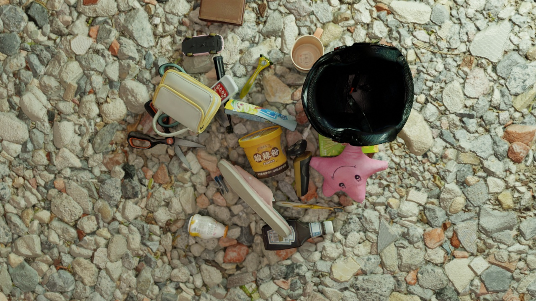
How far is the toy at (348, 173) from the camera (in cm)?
101.5
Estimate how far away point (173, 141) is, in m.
1.075
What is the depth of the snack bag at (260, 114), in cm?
101.1
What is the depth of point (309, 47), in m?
0.944
